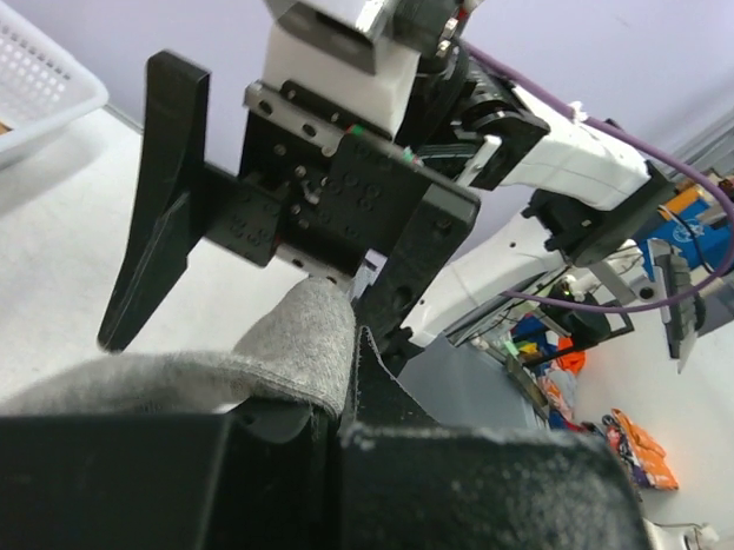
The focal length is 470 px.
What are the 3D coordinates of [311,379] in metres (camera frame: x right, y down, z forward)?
(-0.011, 0.021, 0.093)

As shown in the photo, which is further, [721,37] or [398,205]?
[721,37]

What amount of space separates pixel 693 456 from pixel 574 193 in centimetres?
254.9

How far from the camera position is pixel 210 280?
0.601 m

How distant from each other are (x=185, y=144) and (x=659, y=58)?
71.7cm

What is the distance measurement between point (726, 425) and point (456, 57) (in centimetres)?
277.6

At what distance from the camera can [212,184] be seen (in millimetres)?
218

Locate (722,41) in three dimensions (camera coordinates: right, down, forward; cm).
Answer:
(48.4, -31.7, 63.4)

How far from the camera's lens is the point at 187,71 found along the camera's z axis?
169mm

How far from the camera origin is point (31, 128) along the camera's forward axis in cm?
42.2

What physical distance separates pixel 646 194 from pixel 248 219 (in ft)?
1.235

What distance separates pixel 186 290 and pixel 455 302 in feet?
1.066

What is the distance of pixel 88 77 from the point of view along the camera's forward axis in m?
0.520

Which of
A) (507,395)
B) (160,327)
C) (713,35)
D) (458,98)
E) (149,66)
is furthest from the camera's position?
(507,395)

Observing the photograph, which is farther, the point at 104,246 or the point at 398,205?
the point at 104,246

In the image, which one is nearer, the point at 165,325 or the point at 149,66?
the point at 149,66

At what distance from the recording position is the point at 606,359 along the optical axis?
9.556 feet

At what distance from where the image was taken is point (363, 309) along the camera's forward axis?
194mm

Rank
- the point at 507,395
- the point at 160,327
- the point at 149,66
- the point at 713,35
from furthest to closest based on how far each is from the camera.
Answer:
the point at 507,395, the point at 713,35, the point at 160,327, the point at 149,66

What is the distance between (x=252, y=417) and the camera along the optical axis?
7.4 cm

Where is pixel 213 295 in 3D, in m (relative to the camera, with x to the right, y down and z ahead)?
(-0.196, 0.026, 0.591)

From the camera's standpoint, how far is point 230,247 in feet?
0.796

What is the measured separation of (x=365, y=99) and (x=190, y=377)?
0.417 ft
